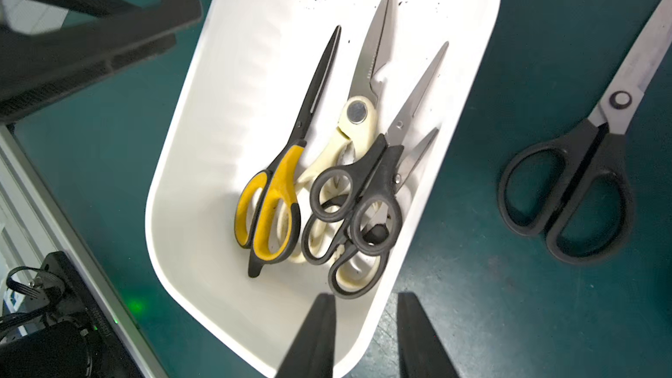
you're the gripper. is the storage box at pixel (212, 129) less than 0.11 m from your fingertips? no
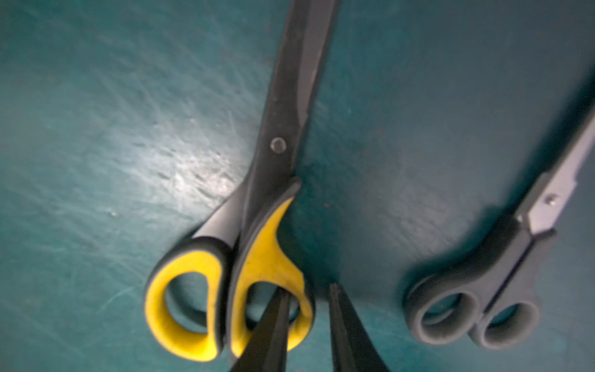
you're the gripper. is the yellow-black scissors at pixel (277, 144) less than 0.14 m from your fingertips? yes
